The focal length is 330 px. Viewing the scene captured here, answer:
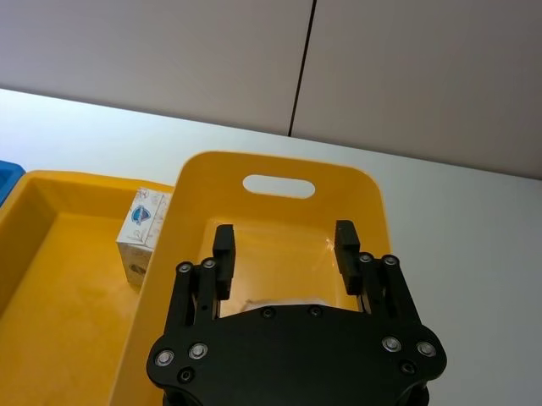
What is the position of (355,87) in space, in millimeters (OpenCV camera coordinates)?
(110, -152, 440)

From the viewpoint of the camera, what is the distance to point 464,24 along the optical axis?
1.152 feet

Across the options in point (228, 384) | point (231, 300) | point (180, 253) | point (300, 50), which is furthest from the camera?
point (300, 50)

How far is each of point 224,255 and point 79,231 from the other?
30.5 cm

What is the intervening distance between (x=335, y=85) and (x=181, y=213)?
0.885ft

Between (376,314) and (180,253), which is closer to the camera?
(376,314)

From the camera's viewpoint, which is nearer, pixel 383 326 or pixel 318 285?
pixel 383 326

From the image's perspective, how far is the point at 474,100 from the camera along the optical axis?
1.389ft

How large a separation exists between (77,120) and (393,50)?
17.83 inches

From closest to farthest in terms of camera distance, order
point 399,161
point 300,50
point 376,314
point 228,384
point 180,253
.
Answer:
point 228,384, point 376,314, point 180,253, point 300,50, point 399,161

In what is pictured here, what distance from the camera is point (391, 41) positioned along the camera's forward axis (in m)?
0.381

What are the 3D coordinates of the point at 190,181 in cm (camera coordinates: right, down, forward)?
(-8.2, -2.1, 33.4)

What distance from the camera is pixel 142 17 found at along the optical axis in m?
0.403

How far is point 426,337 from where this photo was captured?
0.110m

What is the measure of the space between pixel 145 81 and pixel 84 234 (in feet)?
0.782

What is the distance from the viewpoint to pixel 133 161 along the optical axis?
18.21 inches

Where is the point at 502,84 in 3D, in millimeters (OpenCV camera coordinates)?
(278, -142, 397)

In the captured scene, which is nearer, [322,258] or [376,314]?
[376,314]

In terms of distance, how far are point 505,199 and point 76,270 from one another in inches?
23.82

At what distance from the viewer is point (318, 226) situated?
421 mm

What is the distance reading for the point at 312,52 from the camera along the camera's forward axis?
40.8 centimetres

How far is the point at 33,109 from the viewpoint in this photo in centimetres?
50.4

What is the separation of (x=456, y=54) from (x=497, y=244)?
269 millimetres
